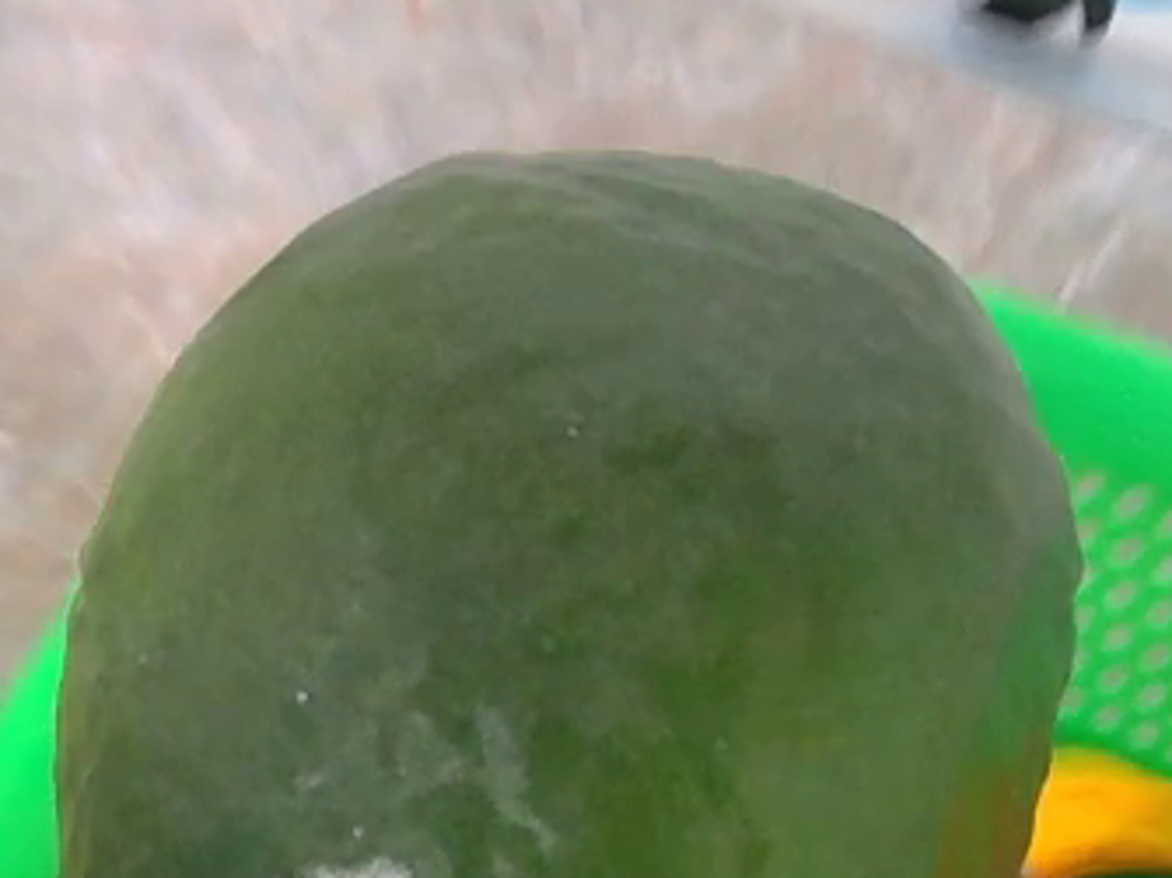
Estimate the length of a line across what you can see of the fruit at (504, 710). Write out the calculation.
Physical span ≈ 5.0 cm
Edge pixels: (61, 710), (1058, 710)
Span in the image = 1058 - 61 = 997 px
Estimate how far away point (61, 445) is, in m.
0.334
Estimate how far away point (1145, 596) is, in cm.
23.4
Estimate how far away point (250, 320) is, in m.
0.079
